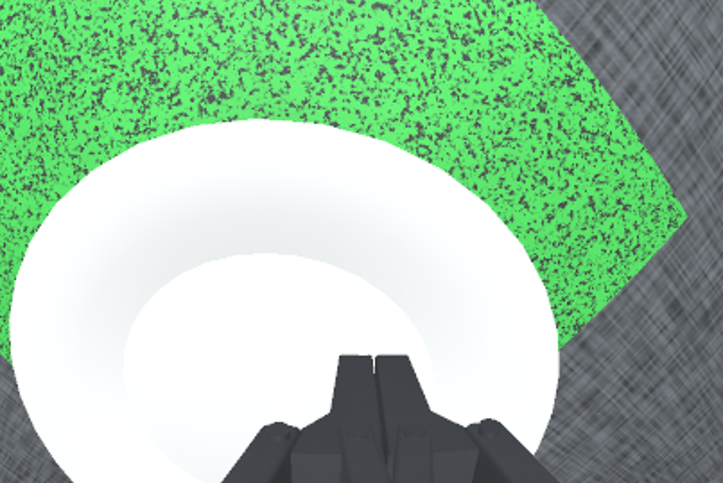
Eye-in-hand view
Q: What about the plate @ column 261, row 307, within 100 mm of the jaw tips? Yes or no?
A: yes
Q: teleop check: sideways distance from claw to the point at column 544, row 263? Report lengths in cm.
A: right 7.6 cm
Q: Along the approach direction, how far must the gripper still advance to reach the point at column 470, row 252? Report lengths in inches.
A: about 2.1 in
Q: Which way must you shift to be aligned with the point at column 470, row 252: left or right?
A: right
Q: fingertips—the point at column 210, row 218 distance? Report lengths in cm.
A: about 8.4 cm
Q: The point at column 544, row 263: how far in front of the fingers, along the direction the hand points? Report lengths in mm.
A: about 70 mm
